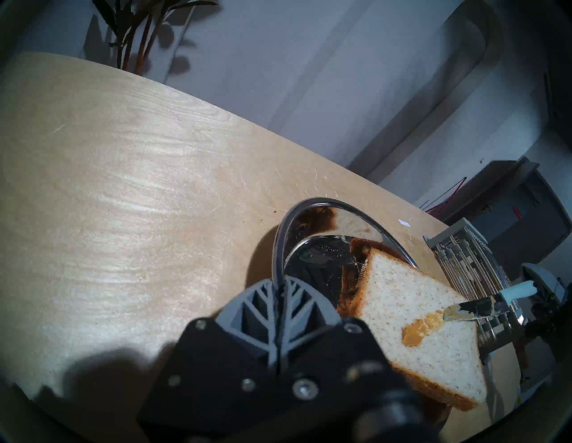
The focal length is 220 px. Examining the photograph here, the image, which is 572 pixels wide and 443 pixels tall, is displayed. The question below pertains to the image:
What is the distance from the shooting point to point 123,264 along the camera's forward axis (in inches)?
4.16

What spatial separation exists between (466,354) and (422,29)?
1802mm

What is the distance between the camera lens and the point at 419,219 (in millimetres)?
513

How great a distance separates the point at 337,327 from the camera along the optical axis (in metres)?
0.073

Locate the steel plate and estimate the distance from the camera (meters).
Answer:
(309, 265), 0.168 meters

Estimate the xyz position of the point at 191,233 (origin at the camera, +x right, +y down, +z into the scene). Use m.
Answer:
(-0.060, 0.009, 0.141)

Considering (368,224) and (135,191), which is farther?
(368,224)

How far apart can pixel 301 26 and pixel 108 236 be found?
161.7 cm

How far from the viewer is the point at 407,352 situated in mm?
125

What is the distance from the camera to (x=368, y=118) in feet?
5.923

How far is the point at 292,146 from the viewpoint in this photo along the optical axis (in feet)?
1.071

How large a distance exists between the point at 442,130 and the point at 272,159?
2.292 metres

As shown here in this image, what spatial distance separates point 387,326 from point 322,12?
1.669m

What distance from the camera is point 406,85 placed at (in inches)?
63.68

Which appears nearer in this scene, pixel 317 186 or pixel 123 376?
pixel 123 376

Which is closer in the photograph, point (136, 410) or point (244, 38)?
point (136, 410)

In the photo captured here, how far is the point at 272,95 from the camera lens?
4.902 ft

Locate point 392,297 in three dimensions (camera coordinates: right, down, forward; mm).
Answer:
(83, 58, 156)

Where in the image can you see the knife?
(476, 310)
